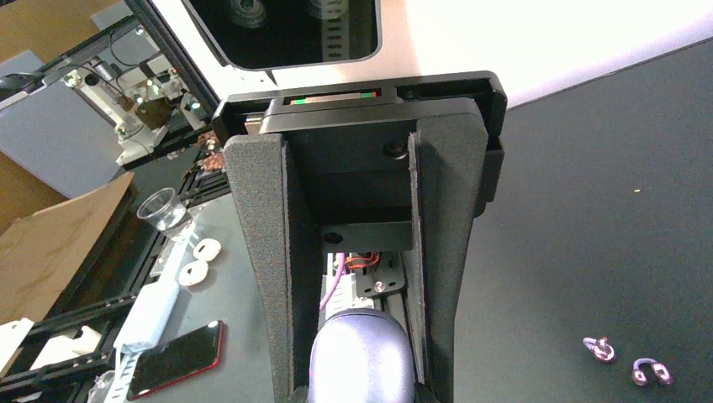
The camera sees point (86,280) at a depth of 83.2 inches.
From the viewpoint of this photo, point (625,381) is 13.0 inches away.
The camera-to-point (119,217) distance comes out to 96.0 inches.
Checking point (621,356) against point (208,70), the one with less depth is point (621,356).
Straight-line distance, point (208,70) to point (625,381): 29.5 inches.
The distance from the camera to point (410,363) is 3.7 inches.
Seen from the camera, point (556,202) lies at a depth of 19.6 inches.
